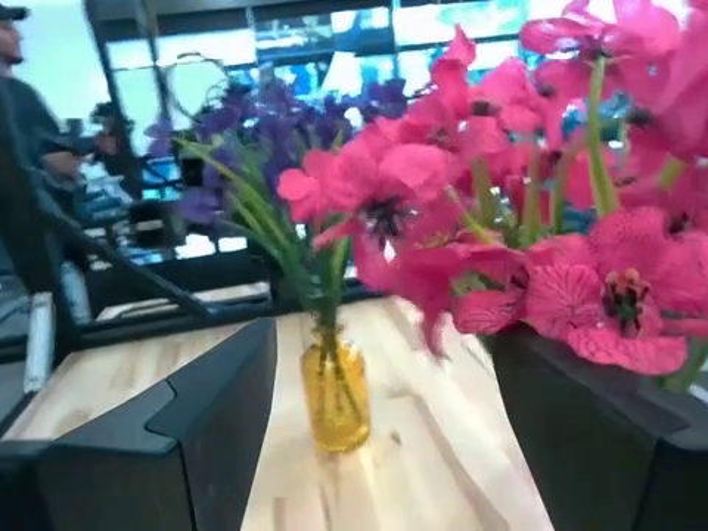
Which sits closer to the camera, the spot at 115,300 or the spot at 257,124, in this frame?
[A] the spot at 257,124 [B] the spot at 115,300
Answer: A
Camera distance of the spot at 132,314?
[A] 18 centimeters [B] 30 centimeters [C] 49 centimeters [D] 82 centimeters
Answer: D
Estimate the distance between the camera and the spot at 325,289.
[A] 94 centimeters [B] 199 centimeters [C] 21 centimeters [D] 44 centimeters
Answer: D
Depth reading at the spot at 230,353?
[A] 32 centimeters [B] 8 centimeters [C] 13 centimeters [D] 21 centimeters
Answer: B
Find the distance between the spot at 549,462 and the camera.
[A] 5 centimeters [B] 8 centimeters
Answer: B
